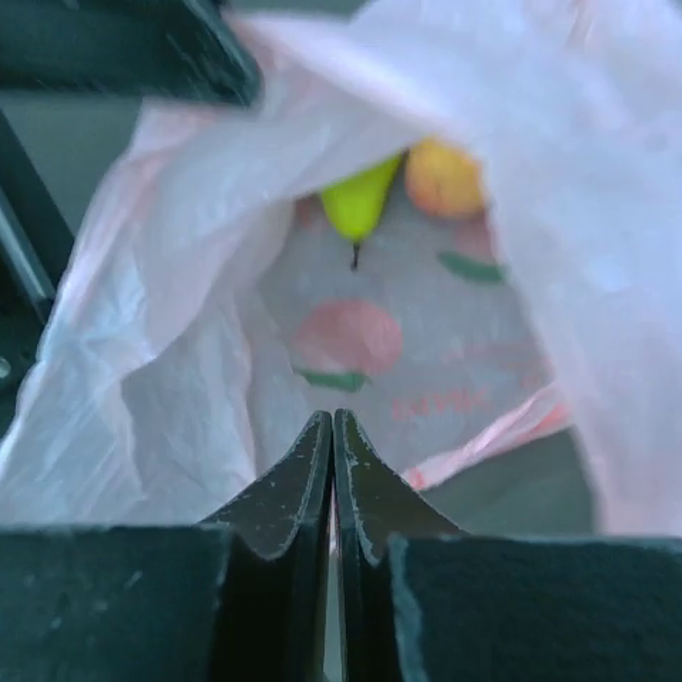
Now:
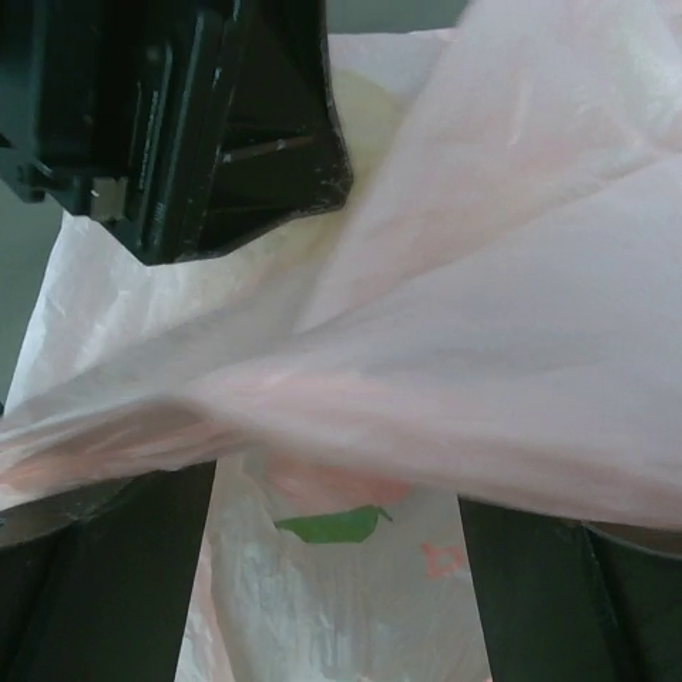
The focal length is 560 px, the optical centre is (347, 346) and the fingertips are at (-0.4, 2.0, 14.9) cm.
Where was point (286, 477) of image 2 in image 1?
[303, 344]
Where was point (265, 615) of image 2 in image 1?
[277, 419]
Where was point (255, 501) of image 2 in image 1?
[282, 354]
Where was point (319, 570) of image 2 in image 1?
[317, 402]
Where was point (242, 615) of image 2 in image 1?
[262, 415]
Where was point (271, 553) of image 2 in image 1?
[288, 384]
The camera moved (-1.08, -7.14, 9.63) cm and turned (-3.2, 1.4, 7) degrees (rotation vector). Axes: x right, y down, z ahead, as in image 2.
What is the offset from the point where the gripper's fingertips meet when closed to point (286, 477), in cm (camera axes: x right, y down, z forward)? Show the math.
Match in image 1: (303, 344)
Lens distortion: small
With the camera's turn undone = (303, 344) rotated by (3.2, -1.4, -7) degrees = (287, 319)
Disparity in y = 319 - 477 = -158 px
Pixels from centre = 319 - 346 = -27 px
Depth = (focal length * move down - pixels from centre * move ahead) / disparity = (560 * (-7.14) - (-27) * 9.63) / (-158) = (-3998.4 - (-260.01)) / (-158) = -3738.39 / (-158) = 23.7 cm
Right of the camera = (x - centre x) * depth / focal length = (286 - 347) * 23.7 / 560 = -2.6 cm
Down from the camera = (y - centre y) * depth / focal length = (477 - 346) * 23.7 / 560 = 5.5 cm
Offset = (right, down, depth) - fingertips = (-2.6, 5.5, 23.7) - (-0.4, 2.0, 14.9) = (-2.2, 3.5, 8.8) cm
Is that point where the fingertips would close? no
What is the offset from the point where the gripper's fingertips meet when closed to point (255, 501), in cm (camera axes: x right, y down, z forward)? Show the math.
Match in image 1: (282, 354)
Lens distortion: small
With the camera's turn undone = (282, 354) rotated by (3.2, -1.4, -7) degrees = (268, 331)
Disparity in y = 331 - 501 = -170 px
Pixels from centre = 331 - 346 = -15 px
Depth = (focal length * move down - pixels from centre * move ahead) / disparity = (560 * (-7.14) - (-15) * 9.63) / (-170) = (-3998.4 - (-144.45)) / (-170) = -3853.95 / (-170) = 22.7 cm
Right of the camera = (x - centre x) * depth / focal length = (255 - 347) * 22.7 / 560 = -3.7 cm
Down from the camera = (y - centre y) * depth / focal length = (501 - 346) * 22.7 / 560 = 6.3 cm
Offset = (right, down, depth) - fingertips = (-3.7, 6.3, 22.7) - (-0.4, 2.0, 14.9) = (-3.3, 4.3, 7.8) cm
Is that point where the fingertips would close? no
